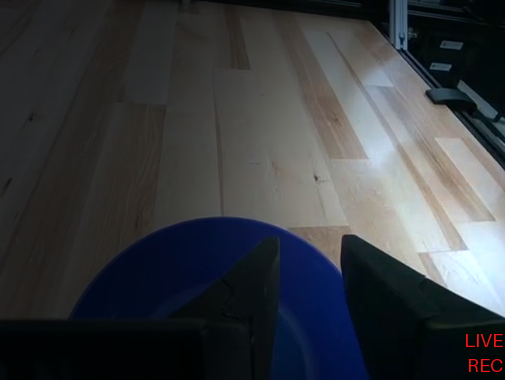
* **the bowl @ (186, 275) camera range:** 176 mm.
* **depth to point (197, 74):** 374 mm.
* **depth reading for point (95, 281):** 143 mm.
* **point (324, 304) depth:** 163 mm.
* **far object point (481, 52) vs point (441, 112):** Point (481, 52).
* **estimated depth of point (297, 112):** 341 mm.
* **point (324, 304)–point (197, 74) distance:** 292 mm.
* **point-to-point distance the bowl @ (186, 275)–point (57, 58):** 303 mm.
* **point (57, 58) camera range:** 361 mm.
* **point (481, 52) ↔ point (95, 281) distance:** 762 mm.
